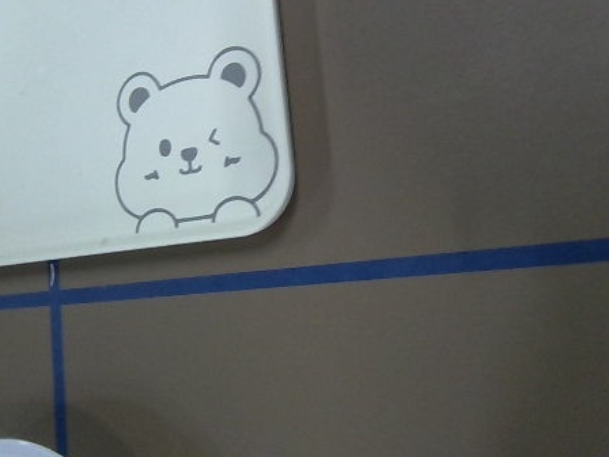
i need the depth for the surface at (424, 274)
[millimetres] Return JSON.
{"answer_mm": 313}
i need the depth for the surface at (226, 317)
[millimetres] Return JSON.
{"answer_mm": 362}
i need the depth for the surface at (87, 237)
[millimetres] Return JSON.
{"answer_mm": 405}
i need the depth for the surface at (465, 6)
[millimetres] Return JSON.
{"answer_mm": 306}
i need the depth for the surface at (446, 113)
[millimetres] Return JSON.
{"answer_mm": 310}
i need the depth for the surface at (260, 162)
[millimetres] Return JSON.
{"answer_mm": 353}
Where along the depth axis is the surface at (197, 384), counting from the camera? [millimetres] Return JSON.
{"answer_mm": 369}
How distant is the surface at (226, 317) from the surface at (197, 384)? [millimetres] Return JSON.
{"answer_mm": 43}
